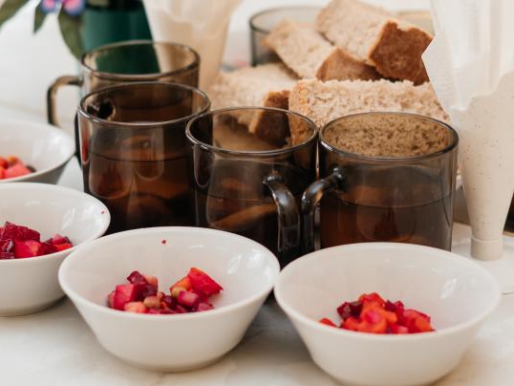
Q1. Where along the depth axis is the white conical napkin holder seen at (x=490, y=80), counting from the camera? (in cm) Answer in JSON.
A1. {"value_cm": 96.2}

